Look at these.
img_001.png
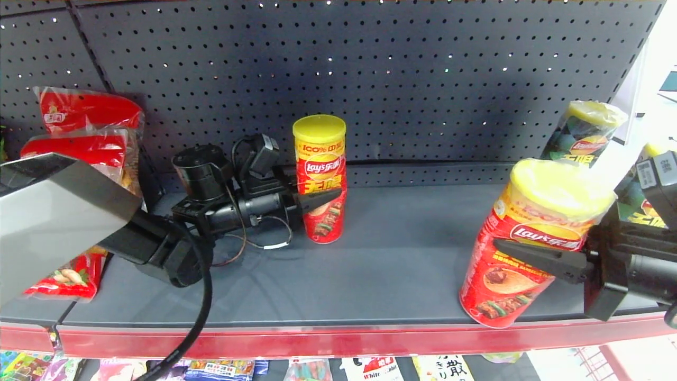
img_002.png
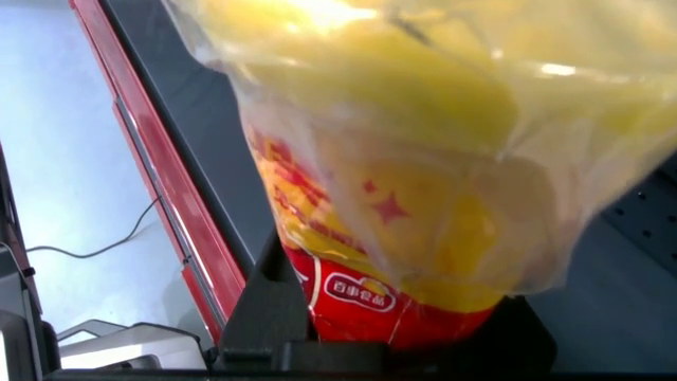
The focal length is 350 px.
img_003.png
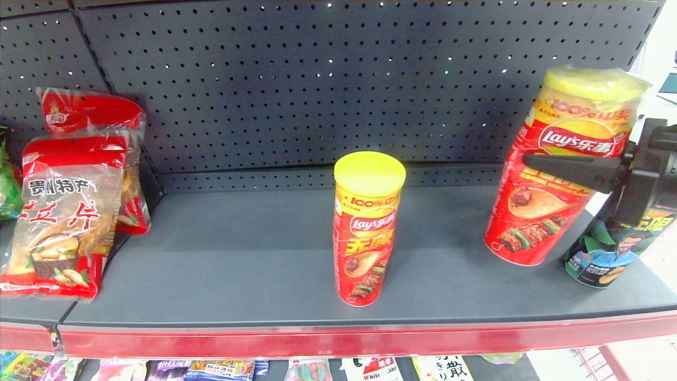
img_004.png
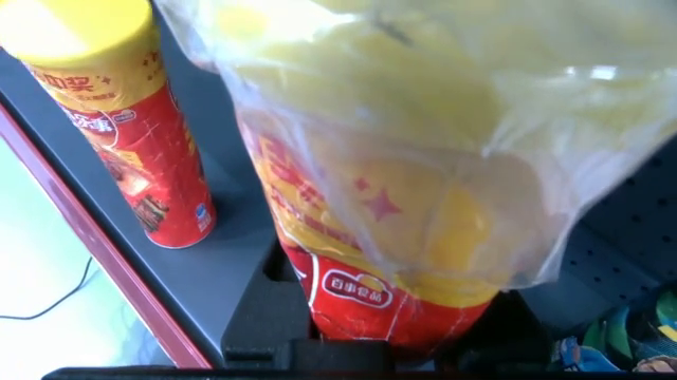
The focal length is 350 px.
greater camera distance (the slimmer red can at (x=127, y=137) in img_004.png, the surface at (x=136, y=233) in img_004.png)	surface at (x=136, y=233) in img_004.png
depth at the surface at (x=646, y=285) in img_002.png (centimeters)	29
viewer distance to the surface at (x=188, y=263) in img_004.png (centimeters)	35
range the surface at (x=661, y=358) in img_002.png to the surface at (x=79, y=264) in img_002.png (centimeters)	165
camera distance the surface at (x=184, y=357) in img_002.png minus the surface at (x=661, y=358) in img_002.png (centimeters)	69
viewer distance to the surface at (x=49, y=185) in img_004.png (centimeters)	38
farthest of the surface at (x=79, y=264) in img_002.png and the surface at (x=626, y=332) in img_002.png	surface at (x=79, y=264) in img_002.png
